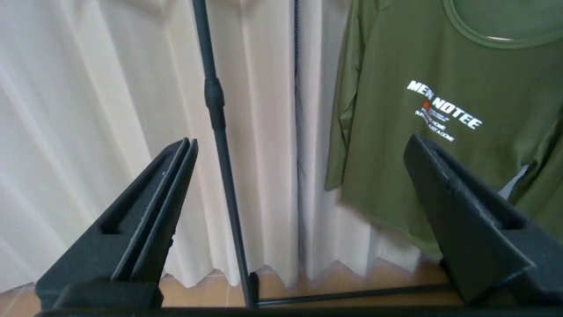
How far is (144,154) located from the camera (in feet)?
2.639

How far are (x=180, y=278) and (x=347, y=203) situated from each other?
0.726 m

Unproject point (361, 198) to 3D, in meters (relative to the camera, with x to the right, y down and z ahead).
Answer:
(0.242, 0.106, 0.802)

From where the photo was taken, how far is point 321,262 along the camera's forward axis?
1126 millimetres

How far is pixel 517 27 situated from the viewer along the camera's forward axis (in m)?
0.414

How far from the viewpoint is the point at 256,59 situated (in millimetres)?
705

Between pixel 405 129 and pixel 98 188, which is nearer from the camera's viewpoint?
pixel 405 129

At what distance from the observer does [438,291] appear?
1.057m

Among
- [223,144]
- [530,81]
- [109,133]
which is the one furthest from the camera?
[109,133]

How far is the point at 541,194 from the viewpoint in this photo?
466mm

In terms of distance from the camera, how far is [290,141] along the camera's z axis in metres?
0.771

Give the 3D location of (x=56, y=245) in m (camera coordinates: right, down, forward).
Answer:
(-0.831, 0.323, 1.102)

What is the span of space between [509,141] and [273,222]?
71.3cm

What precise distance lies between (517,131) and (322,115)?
40.2cm

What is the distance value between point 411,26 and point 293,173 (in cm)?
46.8

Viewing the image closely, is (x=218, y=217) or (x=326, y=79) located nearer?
(x=326, y=79)

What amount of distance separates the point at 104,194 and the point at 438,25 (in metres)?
0.992

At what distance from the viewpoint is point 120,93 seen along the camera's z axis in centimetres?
70.6

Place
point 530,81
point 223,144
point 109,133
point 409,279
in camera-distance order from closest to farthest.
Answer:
1. point 530,81
2. point 223,144
3. point 109,133
4. point 409,279

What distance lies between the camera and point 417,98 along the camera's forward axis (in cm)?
56.7

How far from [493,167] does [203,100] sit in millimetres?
625

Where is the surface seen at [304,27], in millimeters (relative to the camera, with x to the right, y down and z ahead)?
(64, -286, 618)

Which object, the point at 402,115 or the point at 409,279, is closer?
the point at 402,115
